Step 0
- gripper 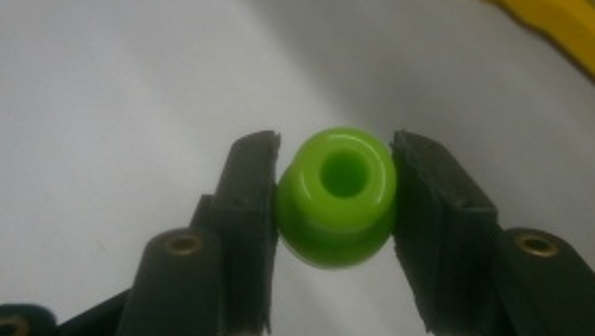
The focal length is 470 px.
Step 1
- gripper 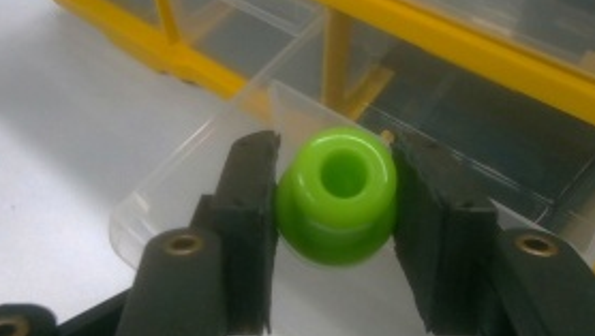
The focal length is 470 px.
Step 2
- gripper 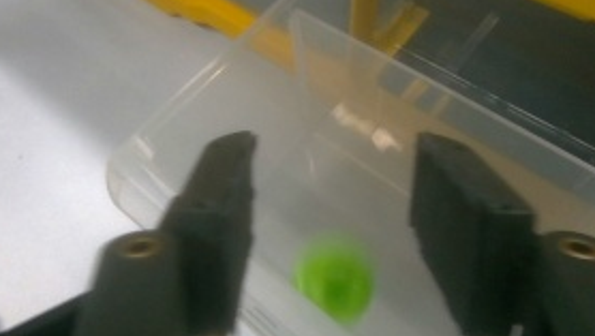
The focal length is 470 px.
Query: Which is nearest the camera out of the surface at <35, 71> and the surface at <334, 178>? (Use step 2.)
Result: The surface at <334, 178> is closer to the camera.
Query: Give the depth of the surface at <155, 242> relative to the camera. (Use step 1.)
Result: Maybe 6.9 centimetres.
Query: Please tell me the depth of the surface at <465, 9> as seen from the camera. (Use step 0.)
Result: Its depth is about 20.8 centimetres.
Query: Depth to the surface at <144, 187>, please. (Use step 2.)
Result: It's about 10.8 centimetres away.
